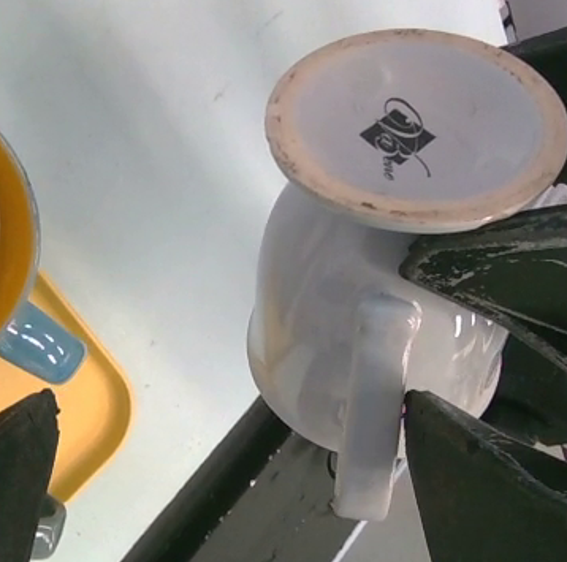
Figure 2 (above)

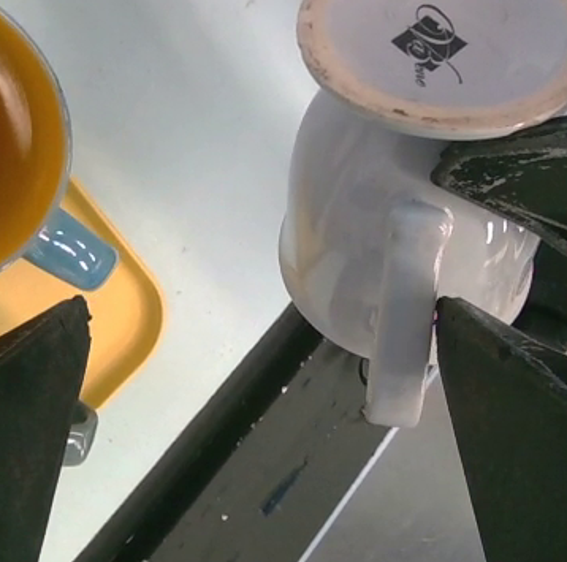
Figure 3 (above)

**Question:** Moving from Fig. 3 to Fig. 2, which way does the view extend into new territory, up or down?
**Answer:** Up.

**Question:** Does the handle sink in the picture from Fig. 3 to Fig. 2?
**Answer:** Yes.

